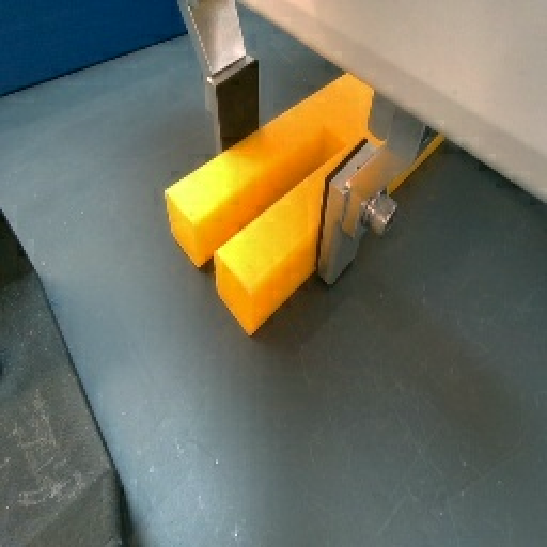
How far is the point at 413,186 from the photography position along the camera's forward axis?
16.9 cm

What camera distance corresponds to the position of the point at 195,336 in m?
0.12

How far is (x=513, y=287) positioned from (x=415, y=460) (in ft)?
0.26

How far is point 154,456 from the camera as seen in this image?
0.10m

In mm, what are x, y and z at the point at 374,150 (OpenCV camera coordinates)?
(37, -32, 114)

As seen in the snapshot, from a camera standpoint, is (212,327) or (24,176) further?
(24,176)

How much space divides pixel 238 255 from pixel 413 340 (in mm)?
70

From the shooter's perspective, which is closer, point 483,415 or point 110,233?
point 483,415

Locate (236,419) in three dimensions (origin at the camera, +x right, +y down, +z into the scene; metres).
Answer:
(-0.010, 0.036, 0.109)

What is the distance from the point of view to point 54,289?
0.13 meters

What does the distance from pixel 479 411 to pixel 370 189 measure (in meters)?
0.07

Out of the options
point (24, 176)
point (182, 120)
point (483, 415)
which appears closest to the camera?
point (483, 415)

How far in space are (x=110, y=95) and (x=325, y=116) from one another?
0.434ft

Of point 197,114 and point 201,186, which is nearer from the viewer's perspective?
point 201,186

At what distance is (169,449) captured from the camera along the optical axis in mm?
103

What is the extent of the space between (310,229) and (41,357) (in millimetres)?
99

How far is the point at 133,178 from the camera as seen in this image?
16.5cm

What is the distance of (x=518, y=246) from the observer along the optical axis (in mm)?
151

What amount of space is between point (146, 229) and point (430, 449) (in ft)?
0.42

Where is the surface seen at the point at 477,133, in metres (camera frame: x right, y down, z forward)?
(0.040, -0.020, 0.063)

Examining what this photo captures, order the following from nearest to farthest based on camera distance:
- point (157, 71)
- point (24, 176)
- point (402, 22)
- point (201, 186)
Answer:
point (402, 22)
point (201, 186)
point (24, 176)
point (157, 71)

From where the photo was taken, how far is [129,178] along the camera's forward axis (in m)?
0.17

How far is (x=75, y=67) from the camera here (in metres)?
0.21
